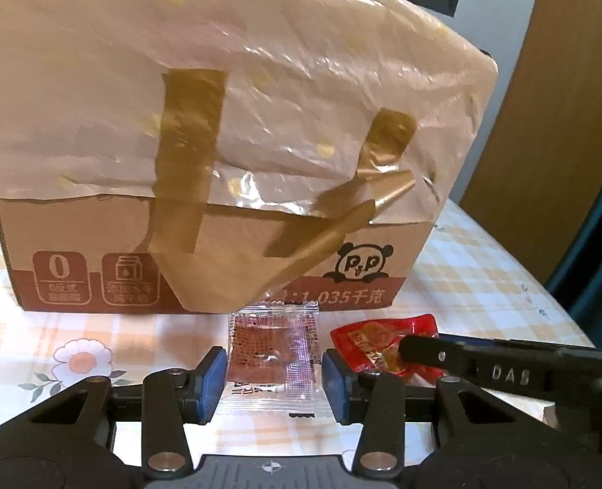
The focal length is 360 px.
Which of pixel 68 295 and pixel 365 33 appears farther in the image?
pixel 68 295

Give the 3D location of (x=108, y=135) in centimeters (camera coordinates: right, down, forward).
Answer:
(-8.9, -5.3, 14.6)

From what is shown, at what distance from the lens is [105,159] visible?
15.2 centimetres

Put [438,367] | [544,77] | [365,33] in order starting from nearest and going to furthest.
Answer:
1. [365,33]
2. [438,367]
3. [544,77]

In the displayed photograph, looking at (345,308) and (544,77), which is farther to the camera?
(544,77)

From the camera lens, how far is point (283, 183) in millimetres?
191

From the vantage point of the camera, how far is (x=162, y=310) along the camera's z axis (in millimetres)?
220

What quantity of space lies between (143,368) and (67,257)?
0.079 m

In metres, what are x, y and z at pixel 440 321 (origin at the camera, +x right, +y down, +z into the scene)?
(0.127, 0.068, 0.302)

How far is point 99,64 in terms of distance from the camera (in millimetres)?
126

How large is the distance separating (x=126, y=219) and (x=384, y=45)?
16.3 centimetres

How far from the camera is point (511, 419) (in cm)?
6.8

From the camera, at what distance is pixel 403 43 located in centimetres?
16.3

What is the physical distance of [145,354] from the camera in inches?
7.67

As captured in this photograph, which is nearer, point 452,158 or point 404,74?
point 404,74

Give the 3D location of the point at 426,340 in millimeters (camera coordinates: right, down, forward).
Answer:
(82, 60, 216)

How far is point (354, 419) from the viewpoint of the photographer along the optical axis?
9.5 cm

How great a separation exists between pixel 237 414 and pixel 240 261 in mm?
84

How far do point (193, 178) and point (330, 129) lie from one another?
0.075 m

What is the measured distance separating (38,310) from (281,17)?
8.82 inches

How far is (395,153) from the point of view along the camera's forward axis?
8.08 inches

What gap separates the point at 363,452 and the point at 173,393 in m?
0.050

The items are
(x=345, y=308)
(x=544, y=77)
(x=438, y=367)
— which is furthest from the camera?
(x=544, y=77)
